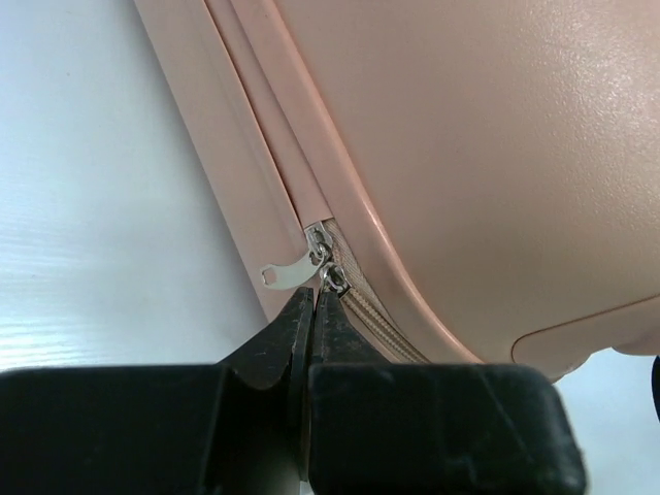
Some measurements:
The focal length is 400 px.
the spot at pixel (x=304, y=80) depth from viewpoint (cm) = 16.2
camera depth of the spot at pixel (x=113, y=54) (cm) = 27.4
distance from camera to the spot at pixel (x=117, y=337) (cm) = 22.0
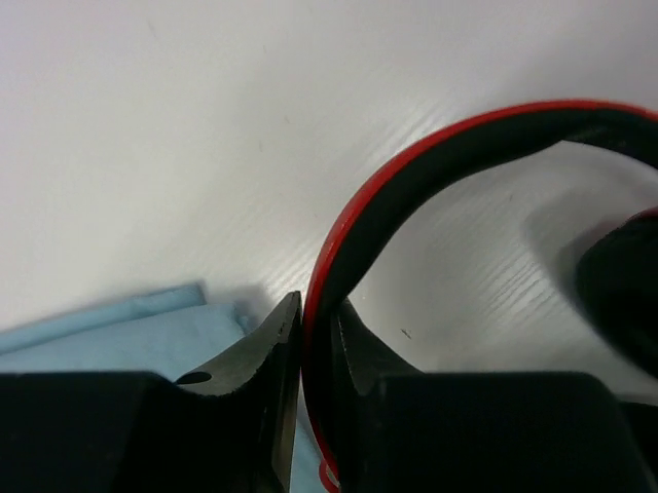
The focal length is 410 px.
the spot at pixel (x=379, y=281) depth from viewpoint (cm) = 20.9
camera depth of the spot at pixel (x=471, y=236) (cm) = 19.8
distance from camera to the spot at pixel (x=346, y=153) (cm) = 20.7
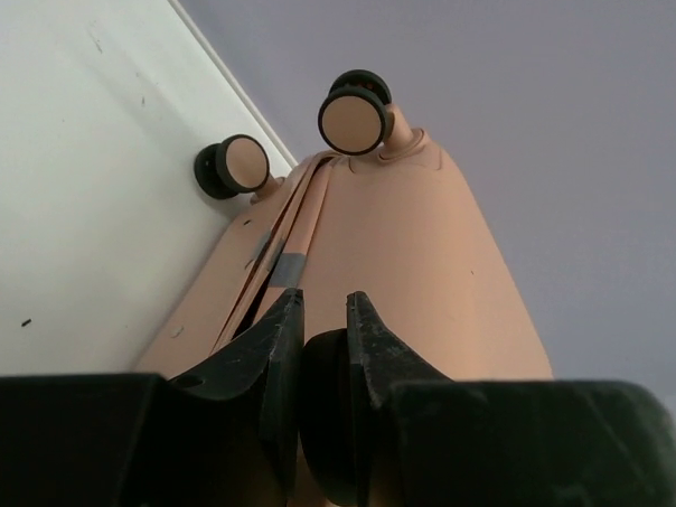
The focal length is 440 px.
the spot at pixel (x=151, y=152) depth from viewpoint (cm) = 37.8
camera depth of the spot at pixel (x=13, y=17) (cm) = 30.6
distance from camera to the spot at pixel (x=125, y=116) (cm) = 36.7
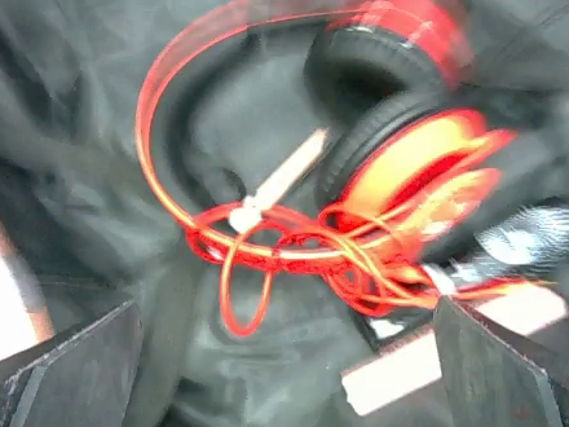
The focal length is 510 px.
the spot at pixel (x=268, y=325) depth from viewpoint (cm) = 32.6
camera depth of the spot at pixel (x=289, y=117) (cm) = 35.9
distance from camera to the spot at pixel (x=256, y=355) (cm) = 32.2
